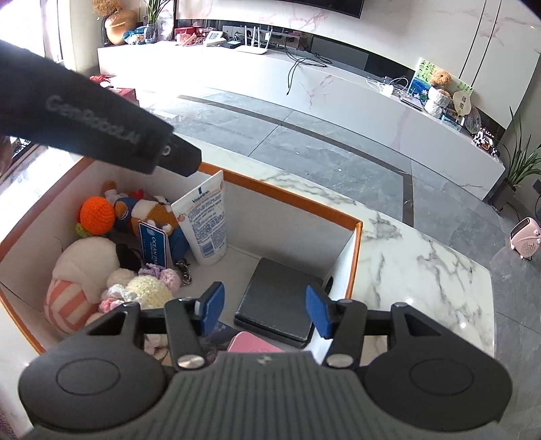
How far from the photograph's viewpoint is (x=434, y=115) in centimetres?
118.9

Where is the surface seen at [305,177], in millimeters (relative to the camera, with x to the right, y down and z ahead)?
(171, -226, 1090)

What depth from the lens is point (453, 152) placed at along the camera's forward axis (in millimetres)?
1200

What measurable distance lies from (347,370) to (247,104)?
1671 mm

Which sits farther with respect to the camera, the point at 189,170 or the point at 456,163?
the point at 456,163

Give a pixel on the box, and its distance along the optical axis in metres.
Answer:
[276, 217], 0.249 metres

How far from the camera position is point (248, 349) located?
0.204 m

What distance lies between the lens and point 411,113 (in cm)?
119.2

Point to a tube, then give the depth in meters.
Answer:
(206, 223), 0.246 meters

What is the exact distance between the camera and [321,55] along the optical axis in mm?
1416

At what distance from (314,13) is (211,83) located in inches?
34.91

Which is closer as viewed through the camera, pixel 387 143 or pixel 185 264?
pixel 185 264

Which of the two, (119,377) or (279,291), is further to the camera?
(279,291)

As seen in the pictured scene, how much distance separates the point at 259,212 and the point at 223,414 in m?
0.218

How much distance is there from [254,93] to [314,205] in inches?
62.51

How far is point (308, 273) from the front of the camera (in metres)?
0.273

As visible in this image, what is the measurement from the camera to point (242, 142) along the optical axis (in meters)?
1.201

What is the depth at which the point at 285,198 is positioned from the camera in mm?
228

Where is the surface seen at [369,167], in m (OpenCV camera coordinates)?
(0.534, -0.318, 1.224)
